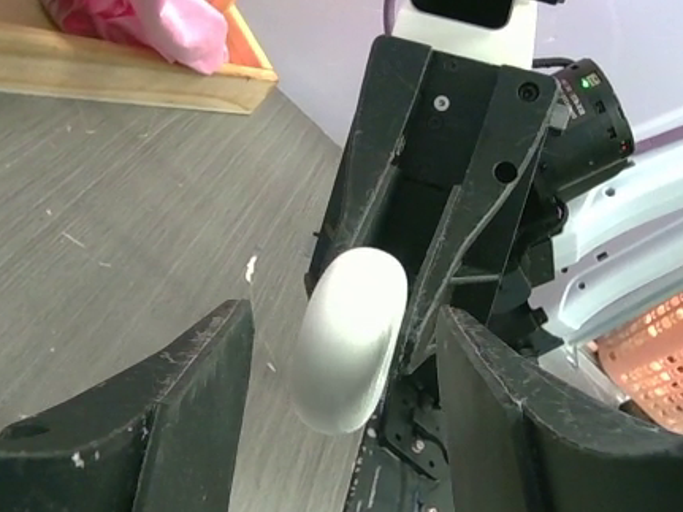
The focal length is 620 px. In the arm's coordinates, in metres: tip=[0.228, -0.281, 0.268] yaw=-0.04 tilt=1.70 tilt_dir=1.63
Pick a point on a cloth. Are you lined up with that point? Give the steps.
Cloth: pixel (165, 11)
Spot straight below the gripper: (341, 314)
Offset right in the picture ≈ -0.066 m
Offset up in the picture ≈ 0.322 m
Picture right, in the arm's axes = (cos(yaw), sin(yaw)) = (cos(-0.04), sin(-0.04)) = (0.999, -0.040)
Picture up, in the arm's axes = (-sin(yaw), cos(yaw)) = (0.040, 0.999)
Move = offset right · picture right + offset up · picture up = -0.066 · (0.999, -0.040) + 0.322 · (0.040, 0.999) = (-0.053, 0.324) m
New position = tip + move = (0.228, -0.281) + (-0.053, 0.324) = (0.175, 0.043) m
Length of the move = √((-0.053)² + 0.324²) = 0.328 m
Lined up (within 0.02 m)? 0.328 ≥ 0.02, so no
